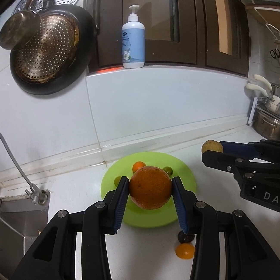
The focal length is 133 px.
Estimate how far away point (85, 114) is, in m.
0.299
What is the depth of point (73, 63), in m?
0.193
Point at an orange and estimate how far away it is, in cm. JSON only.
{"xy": [150, 187], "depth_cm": 10.5}
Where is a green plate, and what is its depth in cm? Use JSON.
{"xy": [186, 172], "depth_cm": 31.7}
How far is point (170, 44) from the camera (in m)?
0.328
